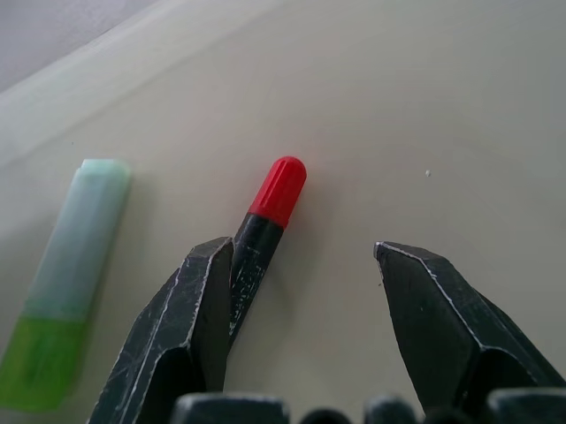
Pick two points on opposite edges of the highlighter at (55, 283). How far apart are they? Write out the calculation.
Physical size ≈ 2.4 cm
Endpoints: (35, 275), (94, 298)
Size in the image = √((94 - 35)² + (298 - 275)²) = 63 px
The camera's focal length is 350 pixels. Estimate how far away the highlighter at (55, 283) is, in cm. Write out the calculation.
Depth = focal length × physical size / size in the image = 350 × 2.4 / 63 = 13.3 cm
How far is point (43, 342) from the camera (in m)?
0.12
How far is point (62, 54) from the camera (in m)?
0.18
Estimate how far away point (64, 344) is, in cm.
12.5
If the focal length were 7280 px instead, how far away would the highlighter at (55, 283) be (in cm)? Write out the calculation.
Depth = focal length × physical size / size in the image = 7280 × 2.4 / 63 = 277.3 cm
